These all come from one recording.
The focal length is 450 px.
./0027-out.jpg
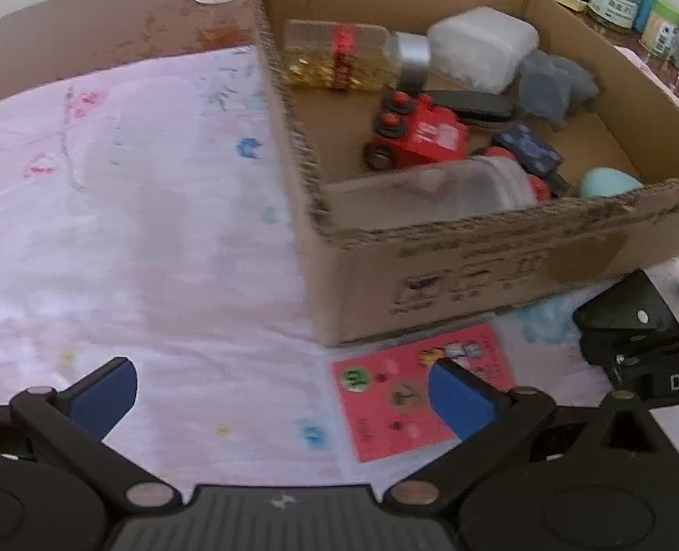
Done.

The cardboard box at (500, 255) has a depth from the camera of 16.4 cm.
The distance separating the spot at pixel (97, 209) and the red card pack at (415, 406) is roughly 19.8 cm.
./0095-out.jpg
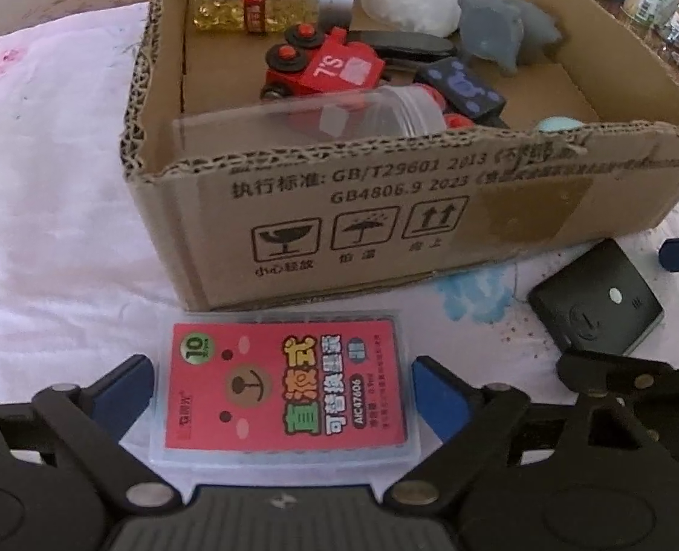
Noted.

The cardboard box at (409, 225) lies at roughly 14.1 cm from the camera.
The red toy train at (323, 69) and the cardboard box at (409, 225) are 8.1 cm apart.
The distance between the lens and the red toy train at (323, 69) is 17.4 cm.
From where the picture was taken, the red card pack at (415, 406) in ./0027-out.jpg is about 17.8 cm away.
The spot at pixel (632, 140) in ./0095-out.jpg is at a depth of 12.9 cm.
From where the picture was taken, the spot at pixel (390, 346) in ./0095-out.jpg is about 15.7 cm away.
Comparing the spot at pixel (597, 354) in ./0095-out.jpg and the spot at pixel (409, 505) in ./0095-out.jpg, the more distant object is the spot at pixel (597, 354) in ./0095-out.jpg.
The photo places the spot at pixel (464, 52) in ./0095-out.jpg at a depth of 22.8 cm.
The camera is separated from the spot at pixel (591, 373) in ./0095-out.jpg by 14.8 cm.
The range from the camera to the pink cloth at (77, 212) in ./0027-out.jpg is 22.7 cm.
